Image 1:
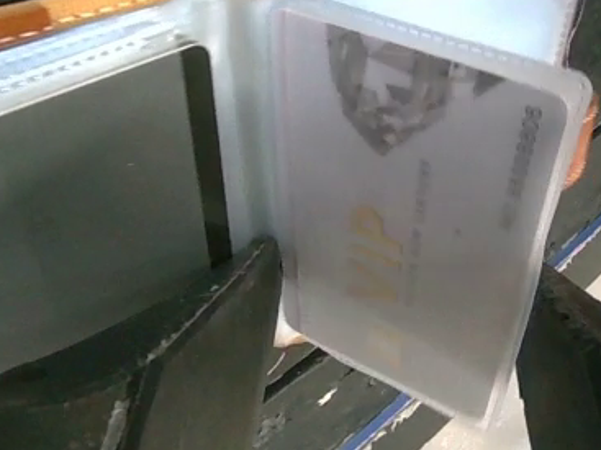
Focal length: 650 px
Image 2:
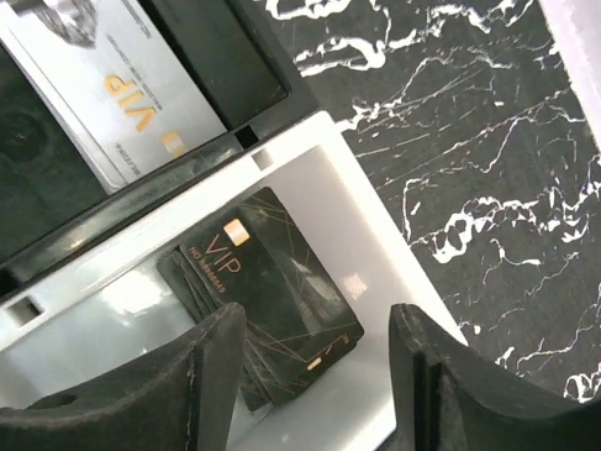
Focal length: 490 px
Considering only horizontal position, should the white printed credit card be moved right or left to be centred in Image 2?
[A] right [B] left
[A] right
